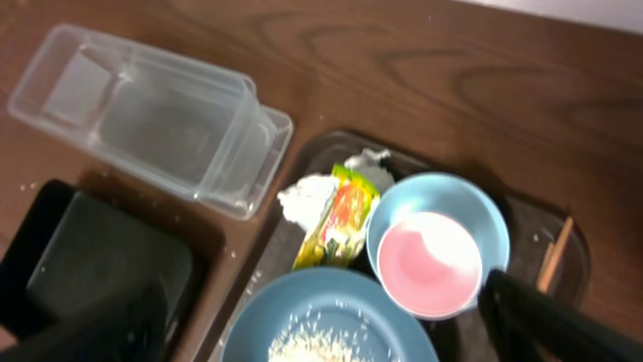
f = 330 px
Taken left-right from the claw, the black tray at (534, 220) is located 0.207 m right.
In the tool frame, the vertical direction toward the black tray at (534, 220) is down.
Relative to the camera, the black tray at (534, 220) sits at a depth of 0.311 m.
